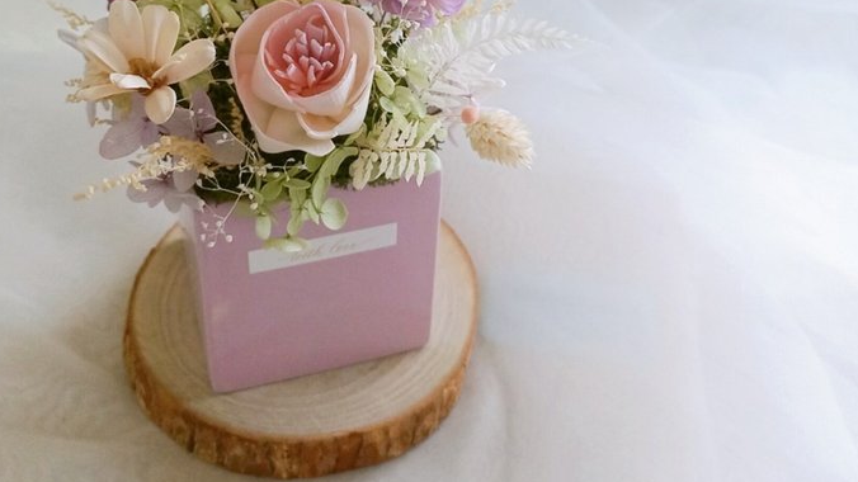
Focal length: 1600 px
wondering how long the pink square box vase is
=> 3.0 inches
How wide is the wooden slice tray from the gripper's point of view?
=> 4.1 inches
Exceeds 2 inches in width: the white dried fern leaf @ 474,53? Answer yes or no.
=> no
